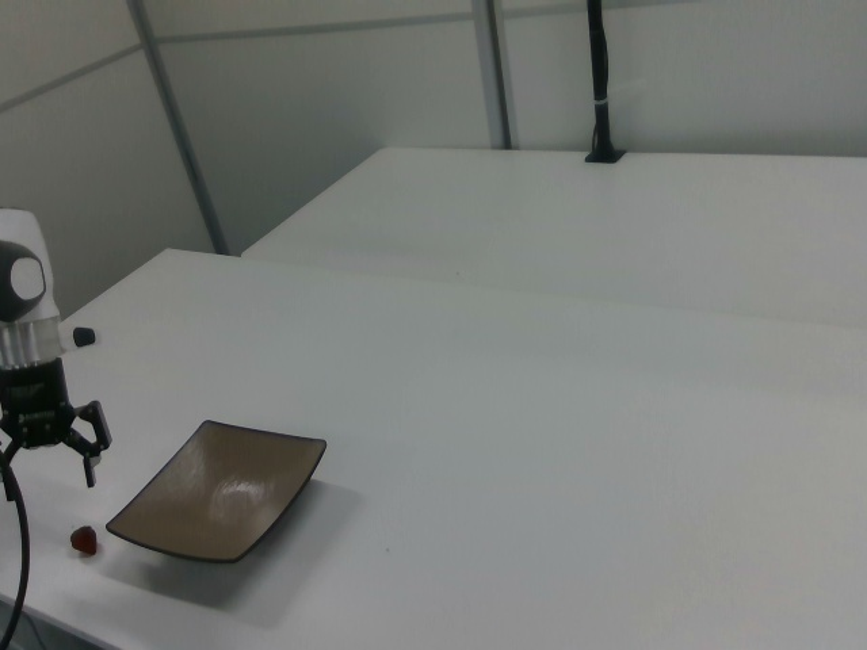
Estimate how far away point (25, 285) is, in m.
0.90
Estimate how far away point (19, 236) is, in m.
0.94
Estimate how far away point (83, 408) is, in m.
1.01
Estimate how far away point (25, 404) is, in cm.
96.7
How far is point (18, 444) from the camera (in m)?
0.99
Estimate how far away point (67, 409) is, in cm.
100.4
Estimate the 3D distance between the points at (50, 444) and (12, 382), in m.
0.10
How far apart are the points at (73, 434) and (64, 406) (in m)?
0.04
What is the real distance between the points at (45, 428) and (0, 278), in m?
0.22
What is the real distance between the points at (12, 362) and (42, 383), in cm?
4.2
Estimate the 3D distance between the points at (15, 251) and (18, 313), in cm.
6.8
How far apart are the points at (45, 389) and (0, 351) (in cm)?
6.6
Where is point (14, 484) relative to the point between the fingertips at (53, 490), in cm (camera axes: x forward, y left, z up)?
-0.8, 4.5, 1.0
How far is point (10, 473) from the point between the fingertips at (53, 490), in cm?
5.4
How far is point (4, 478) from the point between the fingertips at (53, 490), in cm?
5.7
